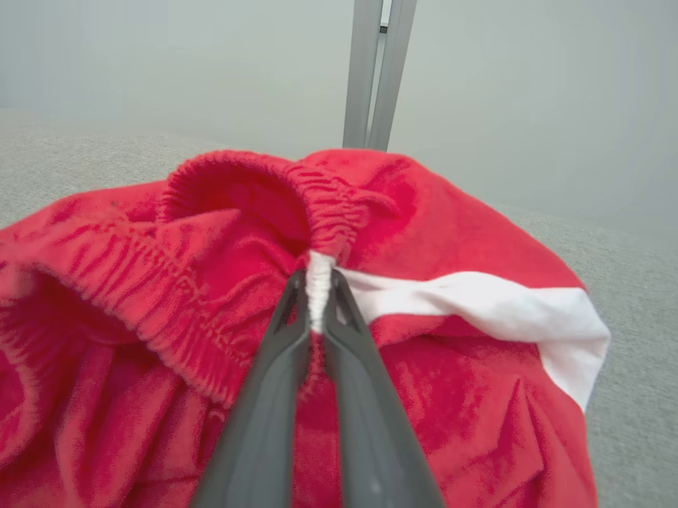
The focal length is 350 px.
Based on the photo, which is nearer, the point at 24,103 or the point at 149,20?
the point at 149,20

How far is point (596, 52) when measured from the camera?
42.8cm

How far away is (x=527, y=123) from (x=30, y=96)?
101.6 centimetres

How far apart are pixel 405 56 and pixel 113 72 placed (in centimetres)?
55.1

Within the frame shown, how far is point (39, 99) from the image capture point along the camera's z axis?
2.373 feet

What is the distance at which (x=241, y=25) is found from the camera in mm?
513

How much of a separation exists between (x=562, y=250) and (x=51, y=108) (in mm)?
1001

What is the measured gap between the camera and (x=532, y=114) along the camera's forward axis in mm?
490

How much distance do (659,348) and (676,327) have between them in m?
0.025

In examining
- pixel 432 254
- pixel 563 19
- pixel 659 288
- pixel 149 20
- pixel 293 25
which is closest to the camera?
pixel 432 254

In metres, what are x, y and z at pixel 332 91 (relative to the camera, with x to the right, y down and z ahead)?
(-0.011, -0.253, 0.542)

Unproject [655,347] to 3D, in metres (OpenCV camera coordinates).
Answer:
(0.161, 0.048, 0.189)

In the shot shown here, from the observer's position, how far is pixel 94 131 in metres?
0.329

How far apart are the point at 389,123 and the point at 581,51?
0.244 metres

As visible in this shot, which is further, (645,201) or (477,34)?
(645,201)

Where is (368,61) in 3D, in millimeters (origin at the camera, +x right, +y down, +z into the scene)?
(41, -276, 503)

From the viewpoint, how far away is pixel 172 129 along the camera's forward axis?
2.206 ft

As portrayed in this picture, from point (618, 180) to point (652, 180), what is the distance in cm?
3.9

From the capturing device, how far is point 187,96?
617mm

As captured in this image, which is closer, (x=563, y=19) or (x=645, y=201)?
(x=563, y=19)

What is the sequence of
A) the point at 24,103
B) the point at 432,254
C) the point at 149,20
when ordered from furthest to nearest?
the point at 24,103, the point at 149,20, the point at 432,254

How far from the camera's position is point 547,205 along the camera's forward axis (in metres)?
0.559

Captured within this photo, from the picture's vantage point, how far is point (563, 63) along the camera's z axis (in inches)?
17.47
